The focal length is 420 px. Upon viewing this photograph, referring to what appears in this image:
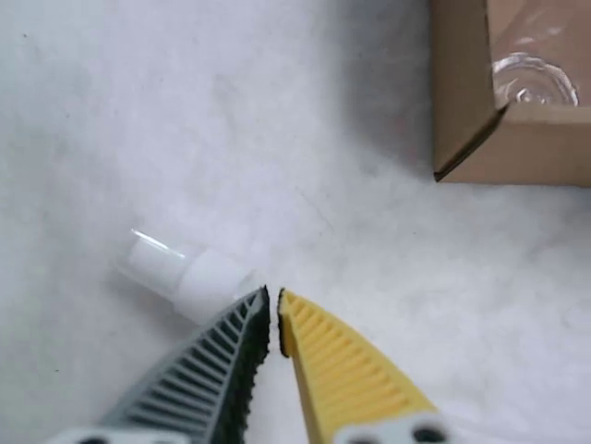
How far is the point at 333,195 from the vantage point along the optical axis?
0.16 metres

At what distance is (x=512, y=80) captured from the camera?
6.29 inches

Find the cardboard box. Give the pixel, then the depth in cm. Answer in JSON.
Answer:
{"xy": [480, 121], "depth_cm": 11.5}

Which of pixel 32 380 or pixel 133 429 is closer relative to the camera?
pixel 133 429

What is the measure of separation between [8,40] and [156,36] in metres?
0.06

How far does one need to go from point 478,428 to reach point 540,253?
67 millimetres

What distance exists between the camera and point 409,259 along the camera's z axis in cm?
15.7

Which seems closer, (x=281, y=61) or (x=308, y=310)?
(x=308, y=310)

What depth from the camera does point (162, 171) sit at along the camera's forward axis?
166mm

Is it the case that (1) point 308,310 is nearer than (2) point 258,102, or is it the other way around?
(1) point 308,310

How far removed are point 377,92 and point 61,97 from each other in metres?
0.13

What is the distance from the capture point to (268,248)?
160mm

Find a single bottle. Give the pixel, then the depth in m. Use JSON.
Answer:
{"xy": [536, 82], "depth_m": 0.160}

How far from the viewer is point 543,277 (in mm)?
154

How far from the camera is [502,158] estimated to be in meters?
0.13

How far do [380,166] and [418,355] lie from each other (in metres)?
0.07

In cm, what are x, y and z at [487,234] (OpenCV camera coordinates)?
(7.2, 0.4, 15.7)

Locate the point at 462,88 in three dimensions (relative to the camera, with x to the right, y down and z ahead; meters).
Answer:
(0.052, -0.042, 0.132)

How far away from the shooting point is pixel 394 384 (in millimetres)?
91
